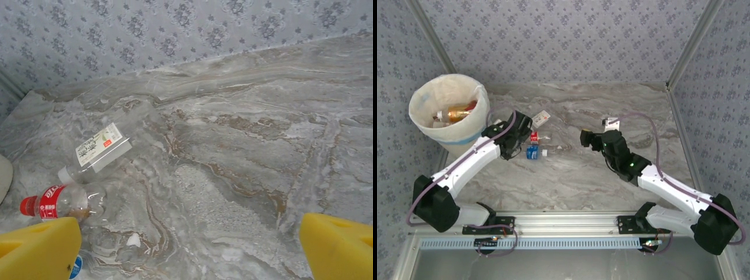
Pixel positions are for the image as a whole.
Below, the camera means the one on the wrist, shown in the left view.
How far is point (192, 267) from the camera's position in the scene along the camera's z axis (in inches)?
10.57

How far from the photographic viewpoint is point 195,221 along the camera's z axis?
302mm

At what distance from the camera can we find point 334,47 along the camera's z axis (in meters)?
0.430

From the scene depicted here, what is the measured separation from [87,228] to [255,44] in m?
0.495

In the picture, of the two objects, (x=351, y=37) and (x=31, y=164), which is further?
(x=31, y=164)

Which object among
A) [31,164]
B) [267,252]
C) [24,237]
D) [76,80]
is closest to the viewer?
[24,237]

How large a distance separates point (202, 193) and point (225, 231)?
2.42 inches

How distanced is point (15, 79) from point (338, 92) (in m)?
0.874

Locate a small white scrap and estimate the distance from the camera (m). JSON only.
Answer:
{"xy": [134, 239], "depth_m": 0.311}

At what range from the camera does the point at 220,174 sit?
33.5cm

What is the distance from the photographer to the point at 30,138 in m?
0.547

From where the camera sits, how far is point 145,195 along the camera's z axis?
350 millimetres

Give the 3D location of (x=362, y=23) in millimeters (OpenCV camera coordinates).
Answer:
(347, -231, 447)

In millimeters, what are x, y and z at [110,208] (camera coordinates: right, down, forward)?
(-119, 106, 354)

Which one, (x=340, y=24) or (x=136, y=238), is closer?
(x=136, y=238)

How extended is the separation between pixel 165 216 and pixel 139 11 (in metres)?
0.434

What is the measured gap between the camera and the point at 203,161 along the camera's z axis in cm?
35.8

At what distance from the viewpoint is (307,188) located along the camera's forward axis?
0.286 m
